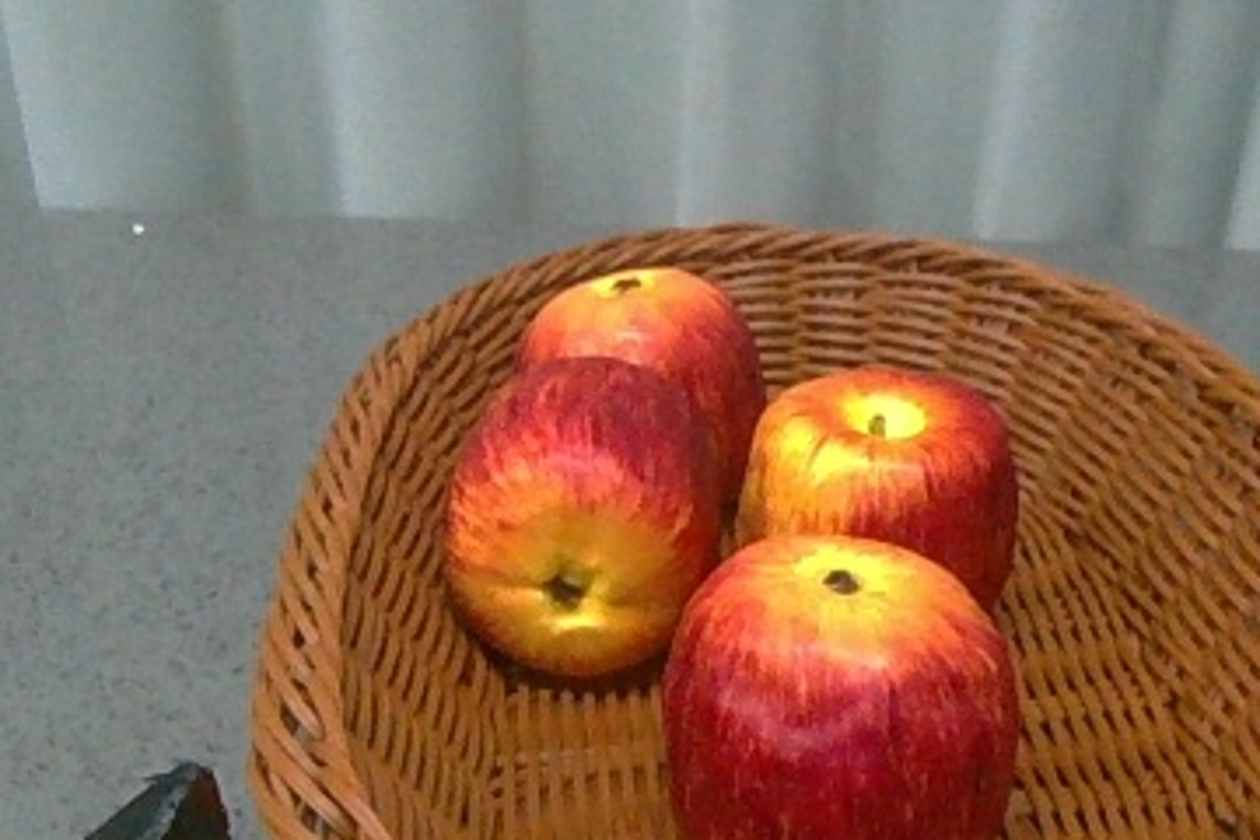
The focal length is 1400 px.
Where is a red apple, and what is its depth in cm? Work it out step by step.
Pixel: (841, 684)
Edge pixels: (666, 733), (1016, 733)
Size in pixels = 1016 - 666 = 350 px
Actual size ≈ 6.4 cm
Distance from the camera = focal length × actual size / size in pixels = 1400 × 6.4 / 350 = 25.6 cm
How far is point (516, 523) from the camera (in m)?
0.308
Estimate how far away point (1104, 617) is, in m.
0.361
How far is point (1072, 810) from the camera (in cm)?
29.8
